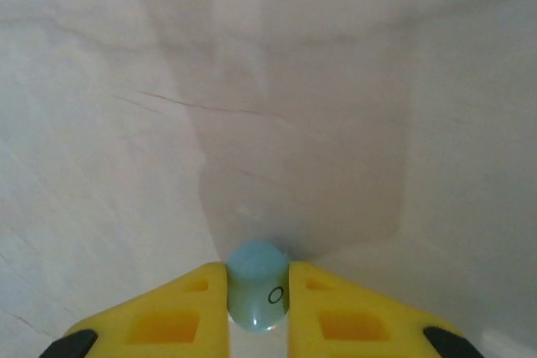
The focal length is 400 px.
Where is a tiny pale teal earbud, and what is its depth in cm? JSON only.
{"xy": [257, 266], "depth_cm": 8.7}
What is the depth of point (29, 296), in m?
0.157
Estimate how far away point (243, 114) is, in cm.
9.4
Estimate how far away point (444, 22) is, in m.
0.071
